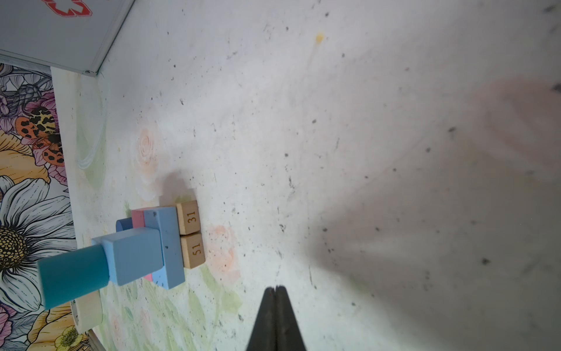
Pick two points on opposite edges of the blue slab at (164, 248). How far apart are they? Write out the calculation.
Actual size ≈ 6.1 cm
Edges: (159, 207), (170, 288)
Apparent size = √((170 − 159)² + (288 − 207)²) = 82 px
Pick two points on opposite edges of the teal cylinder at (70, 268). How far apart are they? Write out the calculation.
Actual size ≈ 2.9 cm
Edges: (66, 252), (78, 296)
Apparent size = √((78 − 66)² + (296 − 252)²) = 46 px
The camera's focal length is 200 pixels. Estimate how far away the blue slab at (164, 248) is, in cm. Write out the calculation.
Depth = focal length × actual size ÷ apparent size = 200 × 6.1 ÷ 82 = 14.9 cm
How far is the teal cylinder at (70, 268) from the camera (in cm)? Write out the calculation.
Depth = focal length × actual size ÷ apparent size = 200 × 2.9 ÷ 46 = 12.6 cm
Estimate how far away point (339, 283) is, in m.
0.101
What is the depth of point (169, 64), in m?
0.176
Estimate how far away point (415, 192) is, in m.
0.078
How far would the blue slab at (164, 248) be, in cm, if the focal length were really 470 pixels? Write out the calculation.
Depth = focal length × actual size ÷ apparent size = 470 × 6.1 ÷ 82 = 35.0 cm
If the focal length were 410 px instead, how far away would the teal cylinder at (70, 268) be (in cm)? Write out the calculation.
Depth = focal length × actual size ÷ apparent size = 410 × 2.9 ÷ 46 = 25.8 cm
